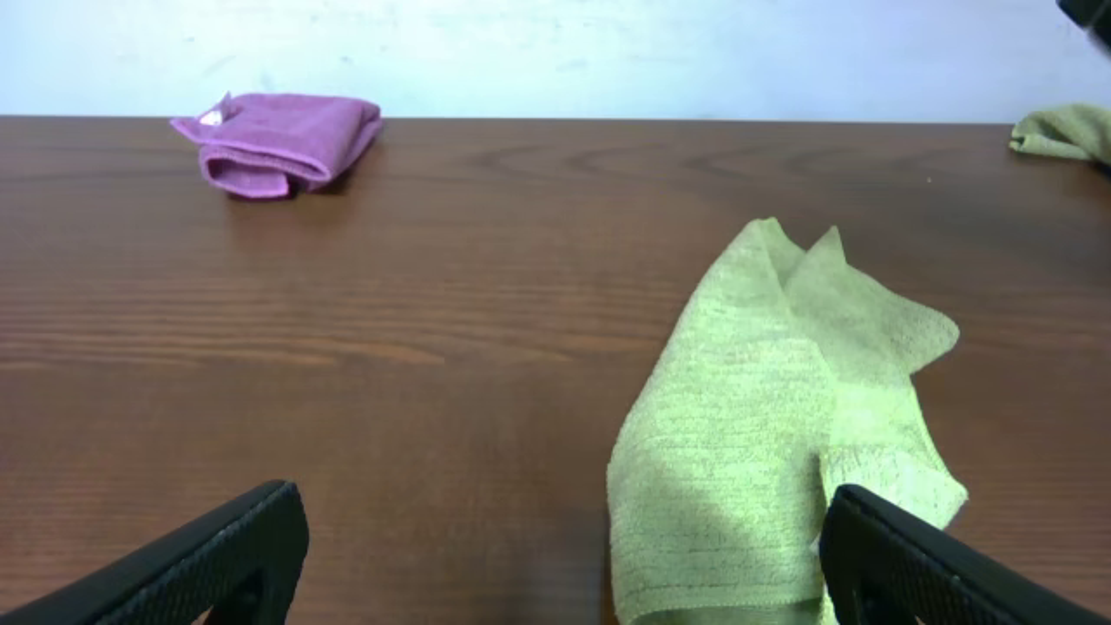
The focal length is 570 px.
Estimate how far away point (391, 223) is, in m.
0.43
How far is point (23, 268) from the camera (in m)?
0.38
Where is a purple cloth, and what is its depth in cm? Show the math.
Pixel: (280, 141)
Endpoints: (198, 146), (368, 146)
Apparent size = 368 - 198 = 170 px
True size ≈ 13.7 cm
Distance from the camera = focal length × true size / apparent size = 570 × 13.7 / 170 = 45.9 cm
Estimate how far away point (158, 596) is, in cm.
6.3
